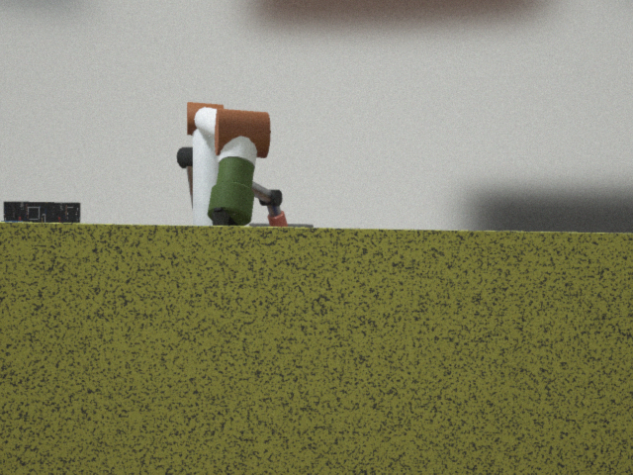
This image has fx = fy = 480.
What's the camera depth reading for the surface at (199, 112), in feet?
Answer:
Roughly 4.0 feet.
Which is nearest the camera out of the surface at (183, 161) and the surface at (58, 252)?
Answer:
The surface at (58, 252).
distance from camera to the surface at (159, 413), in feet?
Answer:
Roughly 2.0 feet.
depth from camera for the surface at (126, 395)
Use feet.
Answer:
Roughly 2.0 feet.
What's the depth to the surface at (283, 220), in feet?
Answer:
Roughly 6.1 feet.
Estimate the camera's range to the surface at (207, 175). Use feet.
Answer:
Roughly 4.1 feet.
